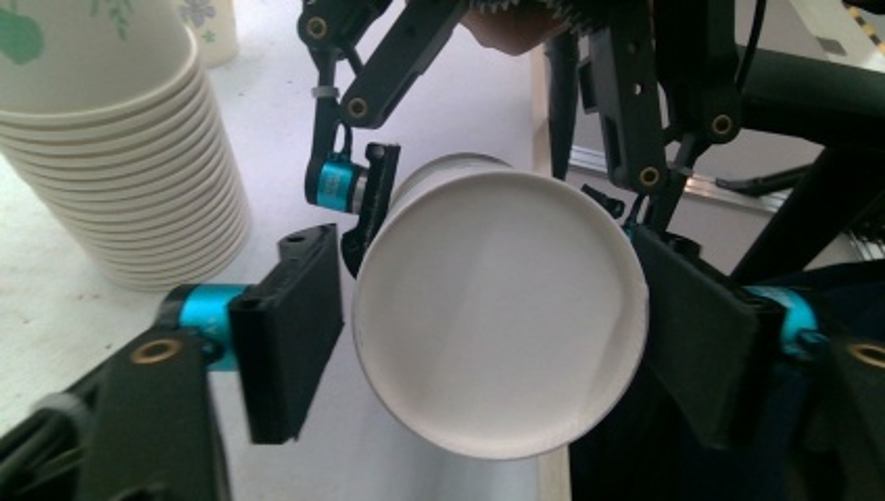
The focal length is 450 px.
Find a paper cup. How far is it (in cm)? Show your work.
Pixel: (501, 297)
Edge pixels: (361, 268), (638, 360)
Size in pixels = sqrt((638 - 361)^2 + (360 - 268)^2) = 292 px
Real size: about 5.0 cm
Distance from the camera = focal length * real size / size in pixels = 450 * 5.0 / 292 = 7.7 cm
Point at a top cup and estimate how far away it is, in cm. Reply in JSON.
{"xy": [92, 53], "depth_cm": 12.7}
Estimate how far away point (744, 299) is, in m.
0.07
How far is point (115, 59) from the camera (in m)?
0.13
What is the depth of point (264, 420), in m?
0.08
